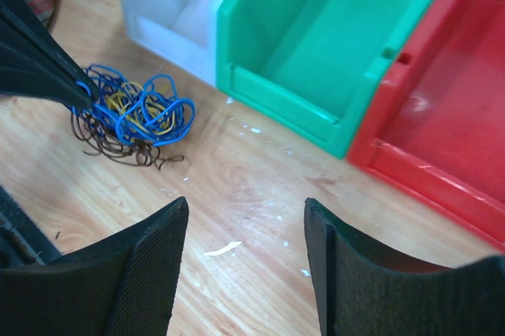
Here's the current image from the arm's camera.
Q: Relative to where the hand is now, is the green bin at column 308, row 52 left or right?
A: Right.
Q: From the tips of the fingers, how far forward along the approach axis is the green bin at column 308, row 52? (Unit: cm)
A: 16.7 centimeters.
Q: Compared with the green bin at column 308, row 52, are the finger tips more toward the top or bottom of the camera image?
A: Bottom.
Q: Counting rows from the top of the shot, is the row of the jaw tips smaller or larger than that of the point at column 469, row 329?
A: Smaller.
